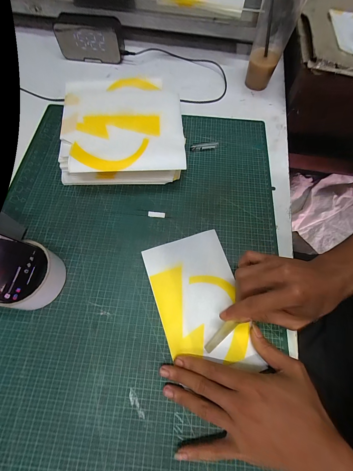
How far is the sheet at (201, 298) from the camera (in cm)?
30.1
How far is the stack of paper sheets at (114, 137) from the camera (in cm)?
39.7
